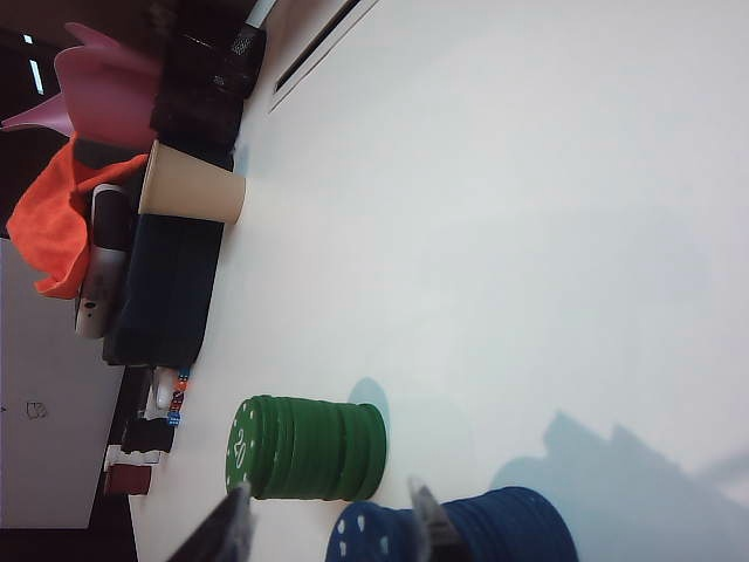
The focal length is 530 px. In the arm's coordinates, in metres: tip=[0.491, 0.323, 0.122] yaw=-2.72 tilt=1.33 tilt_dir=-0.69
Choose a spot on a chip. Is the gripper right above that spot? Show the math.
Chip: pixel (364, 540)
Going straight down, the gripper lands at: (607, 514)
Offset right in the picture ≈ -0.025 m
Offset up in the picture ≈ -0.006 m
Picture right, in the arm's axes = (cos(yaw), sin(yaw)) = (cos(-2.72), sin(-2.72)) = (-0.912, -0.409)
Picture up, in the arm's axes = (-sin(yaw), cos(yaw)) = (0.409, -0.912)
Move = offset right × picture right + offset up × picture up = -0.025 × (-0.912, -0.409) + (-0.006) × (0.409, -0.912) = (0.020, 0.016) m
New position = tip + move = (0.491, 0.323) + (0.020, 0.016) = (0.511, 0.339) m
Distance to move = √(0.020² + 0.016²) = 0.026 m
Lined up (within 0.02 m)? 0.026 ≥ 0.02, so no
